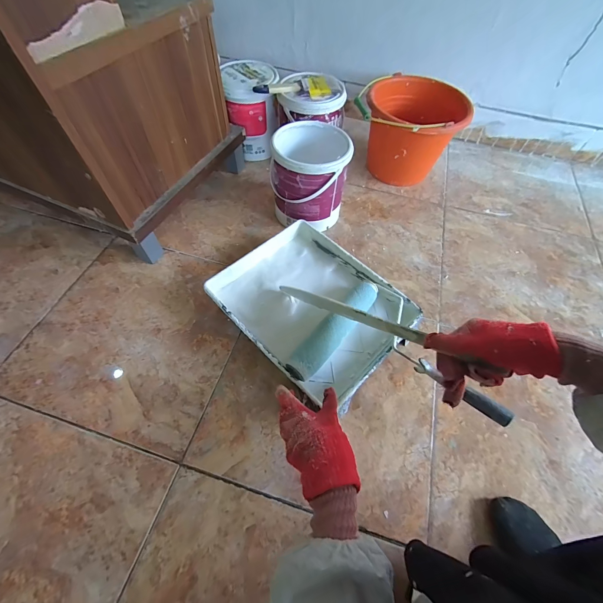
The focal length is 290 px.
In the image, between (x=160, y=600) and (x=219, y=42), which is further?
(x=219, y=42)

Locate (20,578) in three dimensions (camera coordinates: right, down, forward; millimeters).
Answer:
(-383, 378, 391)

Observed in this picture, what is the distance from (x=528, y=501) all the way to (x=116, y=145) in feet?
3.001

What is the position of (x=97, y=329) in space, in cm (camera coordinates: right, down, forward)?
(-42.1, 5.8, 59.0)

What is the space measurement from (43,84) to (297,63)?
882 millimetres

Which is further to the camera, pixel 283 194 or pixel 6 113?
pixel 283 194

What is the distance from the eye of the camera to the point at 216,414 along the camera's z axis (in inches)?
20.24

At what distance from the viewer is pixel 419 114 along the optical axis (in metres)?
0.848

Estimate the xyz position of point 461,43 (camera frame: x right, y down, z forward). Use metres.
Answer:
(0.469, -0.755, 0.836)

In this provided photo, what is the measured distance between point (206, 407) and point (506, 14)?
1203mm

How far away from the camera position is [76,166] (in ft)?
1.572

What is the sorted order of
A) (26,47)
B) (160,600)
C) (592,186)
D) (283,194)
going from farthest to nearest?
(592,186)
(283,194)
(160,600)
(26,47)

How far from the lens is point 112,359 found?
0.558 m

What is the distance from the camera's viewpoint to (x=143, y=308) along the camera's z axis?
62.1 centimetres

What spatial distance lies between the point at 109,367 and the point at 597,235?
50.18 inches

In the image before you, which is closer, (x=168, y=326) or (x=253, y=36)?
(x=168, y=326)

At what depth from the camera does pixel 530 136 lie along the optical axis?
953 mm

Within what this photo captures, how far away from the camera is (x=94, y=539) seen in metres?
0.417

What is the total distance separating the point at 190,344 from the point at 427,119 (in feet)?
2.955

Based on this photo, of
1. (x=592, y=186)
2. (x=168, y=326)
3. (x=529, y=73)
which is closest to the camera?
(x=168, y=326)

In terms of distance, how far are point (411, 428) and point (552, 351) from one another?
28.5cm

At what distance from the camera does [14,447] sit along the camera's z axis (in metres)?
0.473

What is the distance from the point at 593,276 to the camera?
720mm
